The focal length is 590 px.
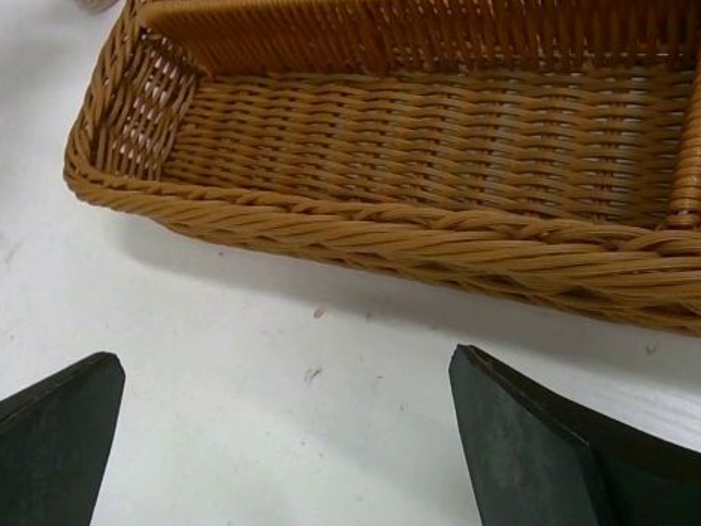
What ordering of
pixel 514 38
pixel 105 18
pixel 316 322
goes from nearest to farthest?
1. pixel 514 38
2. pixel 316 322
3. pixel 105 18

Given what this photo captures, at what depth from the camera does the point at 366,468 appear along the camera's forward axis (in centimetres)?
22.6

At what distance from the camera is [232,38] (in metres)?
0.290

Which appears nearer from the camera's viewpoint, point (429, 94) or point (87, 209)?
point (429, 94)

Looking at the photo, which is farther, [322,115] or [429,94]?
[322,115]

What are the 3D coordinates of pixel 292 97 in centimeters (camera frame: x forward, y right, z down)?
(30.3, -3.0, -8.4)

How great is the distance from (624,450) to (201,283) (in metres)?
0.244

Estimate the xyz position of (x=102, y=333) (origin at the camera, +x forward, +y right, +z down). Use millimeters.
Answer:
(316, -138, 39)

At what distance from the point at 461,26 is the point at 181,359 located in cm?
19.5

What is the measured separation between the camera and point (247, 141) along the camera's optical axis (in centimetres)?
30.4

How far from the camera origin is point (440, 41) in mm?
249

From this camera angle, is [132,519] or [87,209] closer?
[132,519]

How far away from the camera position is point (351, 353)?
0.810 feet

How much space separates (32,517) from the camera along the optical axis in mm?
94

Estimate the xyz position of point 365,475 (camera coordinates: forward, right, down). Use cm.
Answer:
(22.5, 0.6, 8.2)

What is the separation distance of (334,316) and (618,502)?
0.625 feet

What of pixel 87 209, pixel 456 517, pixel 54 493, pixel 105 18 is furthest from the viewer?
pixel 105 18

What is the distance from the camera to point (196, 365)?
11.02 inches

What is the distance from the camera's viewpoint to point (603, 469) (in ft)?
0.249

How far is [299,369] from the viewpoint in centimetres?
25.4

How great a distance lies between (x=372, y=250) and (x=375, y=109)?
109mm

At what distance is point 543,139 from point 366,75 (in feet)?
0.307

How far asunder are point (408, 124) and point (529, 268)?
0.121 metres
